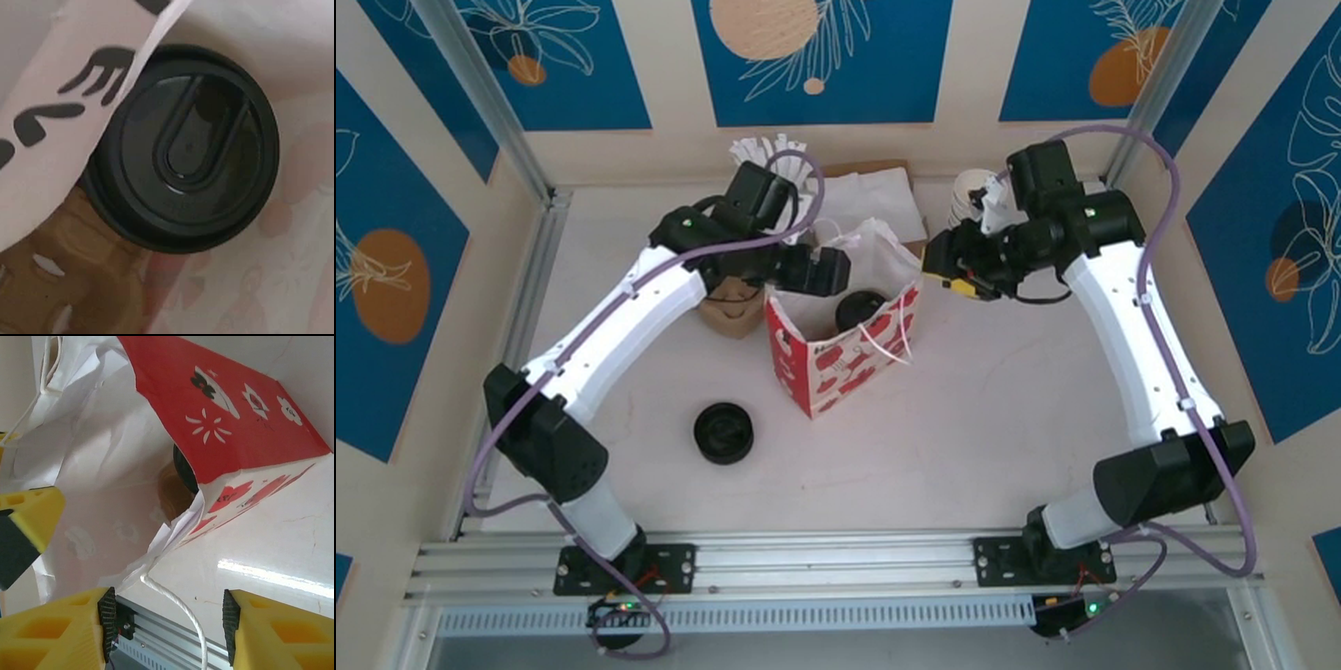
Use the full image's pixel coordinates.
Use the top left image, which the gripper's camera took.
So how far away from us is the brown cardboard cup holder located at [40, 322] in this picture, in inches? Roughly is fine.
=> 12 in
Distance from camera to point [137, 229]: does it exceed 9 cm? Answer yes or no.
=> Yes
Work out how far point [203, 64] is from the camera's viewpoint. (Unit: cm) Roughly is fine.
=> 22 cm
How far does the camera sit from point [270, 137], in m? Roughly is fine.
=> 0.23 m
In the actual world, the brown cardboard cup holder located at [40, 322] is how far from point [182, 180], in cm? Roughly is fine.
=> 15 cm
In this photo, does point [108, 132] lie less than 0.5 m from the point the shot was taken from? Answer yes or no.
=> Yes
